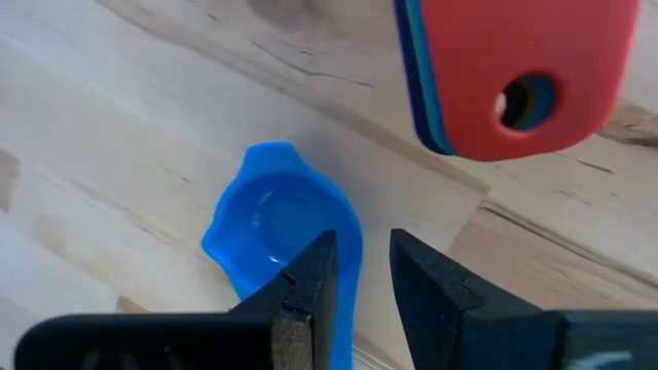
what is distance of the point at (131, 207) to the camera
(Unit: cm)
Maybe 15.3cm.

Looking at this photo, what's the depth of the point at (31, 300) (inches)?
Its depth is about 7.1in.

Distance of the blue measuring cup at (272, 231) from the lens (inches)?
Looks like 5.1in.

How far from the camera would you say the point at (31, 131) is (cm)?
Estimated at 15.5cm.

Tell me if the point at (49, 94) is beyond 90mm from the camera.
Yes

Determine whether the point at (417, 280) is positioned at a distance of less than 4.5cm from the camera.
No

